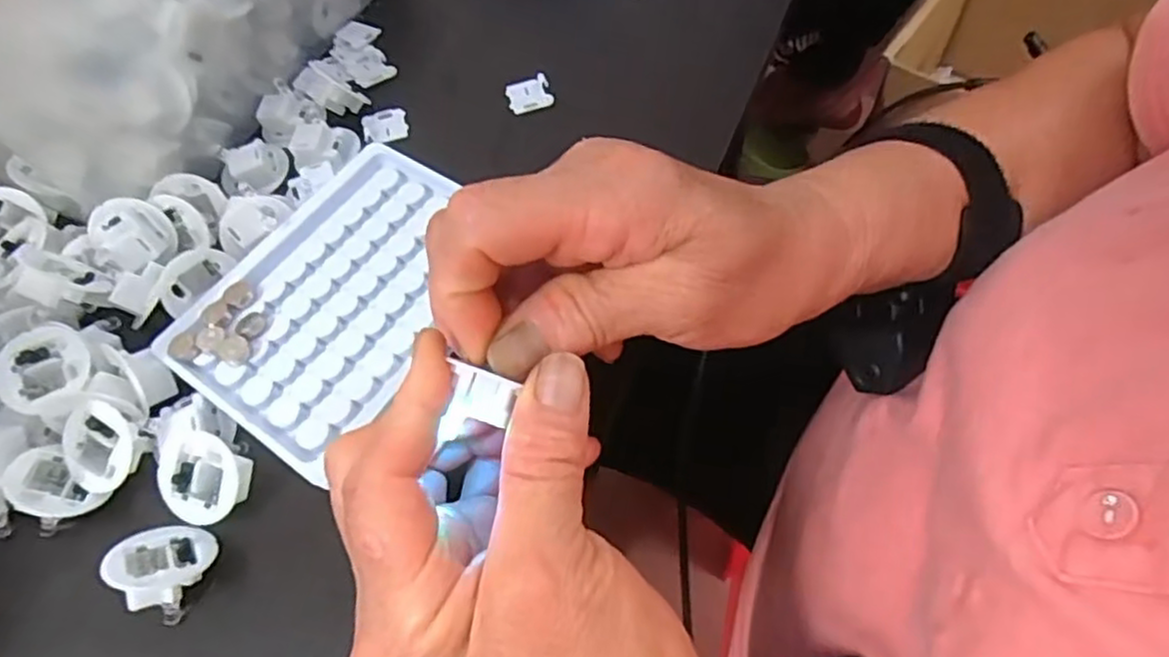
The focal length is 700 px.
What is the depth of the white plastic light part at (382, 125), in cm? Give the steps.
Opposite edges: (361, 125), (408, 125)
True size: about 2.4 cm
Size in pixels = 408 - 361 = 47 px
Depth = focal length * true size / size in pixels = 700 * 2.4 / 47 = 35.7 cm
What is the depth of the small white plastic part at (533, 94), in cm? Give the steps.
Opposite edges: (508, 107), (550, 90)
True size: about 2.3 cm
Size in pixels = sqrt((550 - 508)^2 + (107 - 90)^2) = 45 px
Depth = focal length * true size / size in pixels = 700 * 2.3 / 45 = 35.8 cm
